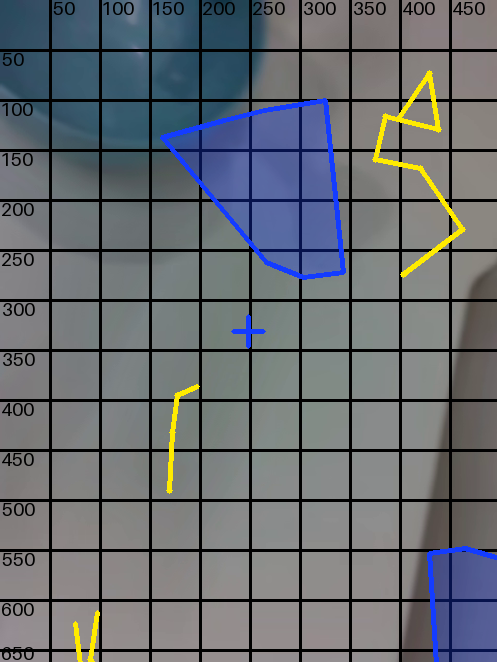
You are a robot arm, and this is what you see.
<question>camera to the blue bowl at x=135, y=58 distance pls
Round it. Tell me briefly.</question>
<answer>Looks like 36 centimeters.</answer>
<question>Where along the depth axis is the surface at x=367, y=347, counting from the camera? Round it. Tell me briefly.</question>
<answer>Maybe 40 centimeters.</answer>
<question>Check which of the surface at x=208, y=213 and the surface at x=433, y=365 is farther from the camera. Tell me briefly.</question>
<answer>The surface at x=433, y=365 is the farther one.</answer>
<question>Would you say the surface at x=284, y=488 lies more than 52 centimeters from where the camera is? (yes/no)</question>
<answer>no</answer>
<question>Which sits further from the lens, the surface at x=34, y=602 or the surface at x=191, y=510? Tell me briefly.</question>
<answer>The surface at x=191, y=510 is the farther one.</answer>
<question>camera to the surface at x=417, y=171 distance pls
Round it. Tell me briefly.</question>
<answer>It's about 47 centimeters away.</answer>
